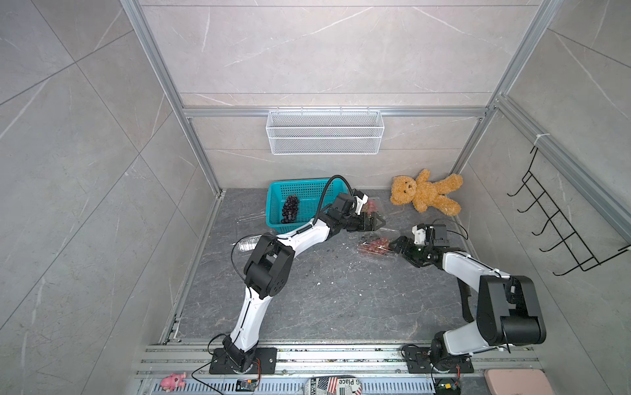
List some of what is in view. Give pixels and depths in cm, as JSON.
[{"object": "white wire mesh shelf", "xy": [288, 135], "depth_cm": 90.0}, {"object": "brown teddy bear", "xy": [421, 191], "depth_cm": 112.7}]
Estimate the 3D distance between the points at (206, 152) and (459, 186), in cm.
116.6
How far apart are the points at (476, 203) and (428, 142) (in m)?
0.342
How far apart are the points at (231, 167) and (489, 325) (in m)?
1.116
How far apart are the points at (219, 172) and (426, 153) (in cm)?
99.8
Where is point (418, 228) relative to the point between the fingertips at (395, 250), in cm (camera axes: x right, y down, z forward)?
6.8, -8.9, -5.0
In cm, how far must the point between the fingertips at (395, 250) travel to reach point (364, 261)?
13.2
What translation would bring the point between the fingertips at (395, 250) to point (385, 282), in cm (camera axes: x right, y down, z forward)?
-4.7, 12.3, -1.9
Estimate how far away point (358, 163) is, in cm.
115.5
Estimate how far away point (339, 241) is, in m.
1.041
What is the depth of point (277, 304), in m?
0.868
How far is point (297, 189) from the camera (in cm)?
114.5
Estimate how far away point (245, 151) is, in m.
1.095
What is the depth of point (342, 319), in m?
0.837
